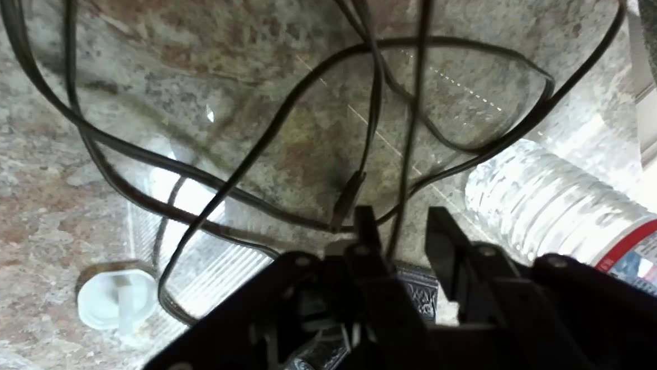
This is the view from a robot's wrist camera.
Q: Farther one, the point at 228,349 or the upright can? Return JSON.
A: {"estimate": null}
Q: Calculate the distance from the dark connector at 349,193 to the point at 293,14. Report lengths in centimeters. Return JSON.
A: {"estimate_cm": 10.2}
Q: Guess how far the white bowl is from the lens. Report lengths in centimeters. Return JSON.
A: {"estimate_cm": null}
